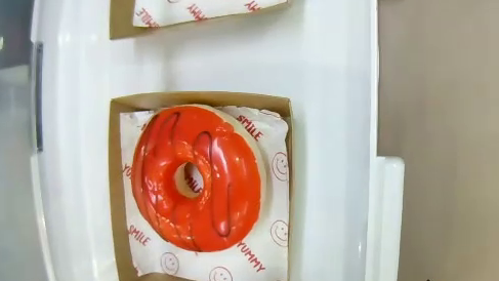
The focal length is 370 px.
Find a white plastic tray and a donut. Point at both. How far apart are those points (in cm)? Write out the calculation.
White plastic tray: pixel (309, 52), depth ~ 21.7 cm
Donut: pixel (207, 221), depth ~ 21.5 cm
Difference in the image plane ~ 11.9 cm
Depth difference = 21.7 - 21.5 = 0.2 cm
Straight-line distance = sqrt(difference in the image plane**2 + depth difference**2) = sqrt(11.9**2 + 0.2**2) = 11.9 cm
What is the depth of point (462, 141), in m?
0.206
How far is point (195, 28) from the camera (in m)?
0.234
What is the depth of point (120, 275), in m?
0.251
